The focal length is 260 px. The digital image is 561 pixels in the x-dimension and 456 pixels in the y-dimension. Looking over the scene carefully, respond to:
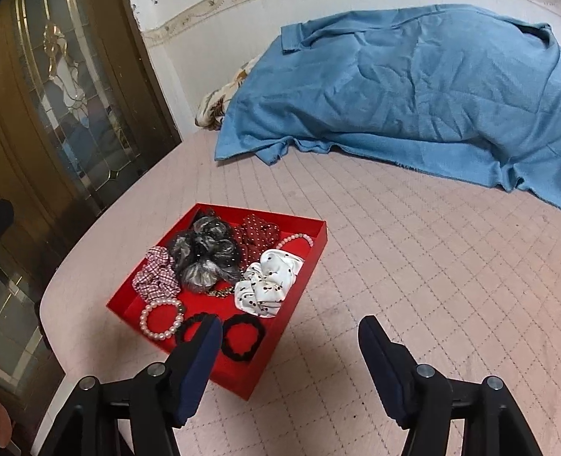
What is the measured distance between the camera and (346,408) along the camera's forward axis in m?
0.183

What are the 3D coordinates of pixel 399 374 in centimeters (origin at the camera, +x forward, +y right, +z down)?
(6.6, 3.8, 4.6)

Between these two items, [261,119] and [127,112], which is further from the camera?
[127,112]

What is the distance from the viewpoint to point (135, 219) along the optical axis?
0.535 m

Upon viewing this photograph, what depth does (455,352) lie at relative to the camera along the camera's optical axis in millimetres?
193

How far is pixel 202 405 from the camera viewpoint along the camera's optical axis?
0.207 m

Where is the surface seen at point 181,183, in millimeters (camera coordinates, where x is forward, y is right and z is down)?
(603, -249, -116)

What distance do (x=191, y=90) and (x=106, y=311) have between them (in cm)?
111.5

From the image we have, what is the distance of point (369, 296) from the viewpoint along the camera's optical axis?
0.893 ft

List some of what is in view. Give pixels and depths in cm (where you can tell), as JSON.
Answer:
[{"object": "blue blanket", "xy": [418, 88], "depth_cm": 39.6}, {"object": "red dotted scrunchie", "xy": [256, 235], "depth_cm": 33.6}, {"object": "red tray", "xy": [296, 293], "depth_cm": 27.9}, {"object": "pearl bracelet", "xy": [144, 317]}, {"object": "white cherry-print scrunchie", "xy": [269, 281], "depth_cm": 26.0}, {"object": "grey scrunchie", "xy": [206, 252], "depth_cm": 29.9}]

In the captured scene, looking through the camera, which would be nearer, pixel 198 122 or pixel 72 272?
pixel 72 272

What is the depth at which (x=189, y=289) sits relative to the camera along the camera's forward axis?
29.9cm

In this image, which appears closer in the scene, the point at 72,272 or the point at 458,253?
the point at 458,253

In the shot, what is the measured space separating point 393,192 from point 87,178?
3.600 ft

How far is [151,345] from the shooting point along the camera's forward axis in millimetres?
268

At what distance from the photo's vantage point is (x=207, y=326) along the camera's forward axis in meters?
0.098

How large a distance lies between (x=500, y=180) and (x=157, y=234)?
676 mm

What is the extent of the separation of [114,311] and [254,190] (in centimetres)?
33.0
